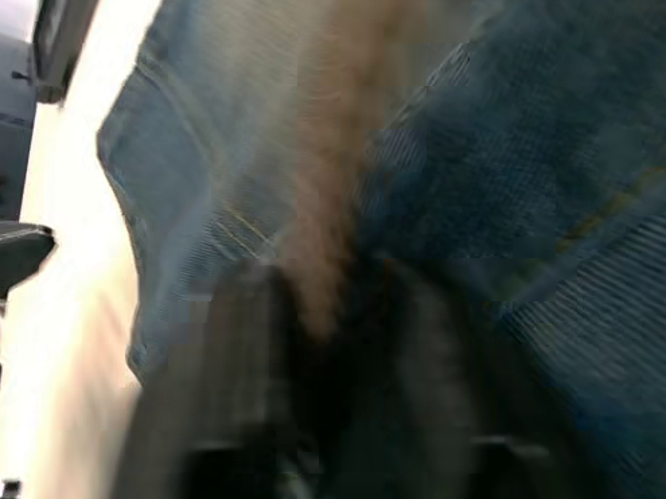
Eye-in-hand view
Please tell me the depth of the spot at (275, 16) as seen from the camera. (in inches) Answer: Around 6.5 inches.
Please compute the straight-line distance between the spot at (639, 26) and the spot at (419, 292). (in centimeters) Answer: About 4.6 centimeters apart.
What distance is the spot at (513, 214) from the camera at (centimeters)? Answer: It's roughly 8.5 centimeters from the lens.
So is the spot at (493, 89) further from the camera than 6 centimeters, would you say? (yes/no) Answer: Yes
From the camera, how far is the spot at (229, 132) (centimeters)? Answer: About 17.4 centimeters from the camera.
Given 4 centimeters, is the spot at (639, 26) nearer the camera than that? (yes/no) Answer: No
